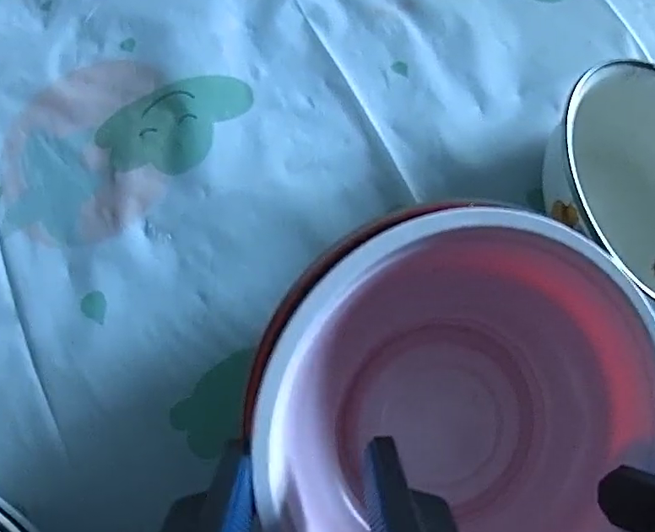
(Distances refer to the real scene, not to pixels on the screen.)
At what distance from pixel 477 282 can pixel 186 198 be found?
11.8 cm

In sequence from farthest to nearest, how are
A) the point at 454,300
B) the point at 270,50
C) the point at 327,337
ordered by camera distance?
the point at 270,50
the point at 454,300
the point at 327,337

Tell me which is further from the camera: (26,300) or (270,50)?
(270,50)

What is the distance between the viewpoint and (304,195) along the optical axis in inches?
7.97

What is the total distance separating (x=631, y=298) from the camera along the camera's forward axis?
0.120 metres

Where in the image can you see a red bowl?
(259, 375)

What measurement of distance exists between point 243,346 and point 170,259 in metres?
0.045

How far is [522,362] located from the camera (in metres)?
0.156

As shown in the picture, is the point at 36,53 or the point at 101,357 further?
the point at 36,53

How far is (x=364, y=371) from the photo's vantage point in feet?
0.513

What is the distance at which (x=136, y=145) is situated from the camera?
20.5cm

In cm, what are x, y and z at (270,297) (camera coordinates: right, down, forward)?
(-2.1, 1.2, 19.3)

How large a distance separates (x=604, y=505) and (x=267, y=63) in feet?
0.689

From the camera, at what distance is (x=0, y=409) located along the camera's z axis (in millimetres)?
178

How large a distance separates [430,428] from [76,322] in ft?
0.460

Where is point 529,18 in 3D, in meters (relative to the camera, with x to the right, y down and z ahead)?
(0.104, -0.131, 0.231)

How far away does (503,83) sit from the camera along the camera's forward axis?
220mm

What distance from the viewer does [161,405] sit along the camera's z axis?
18.2cm
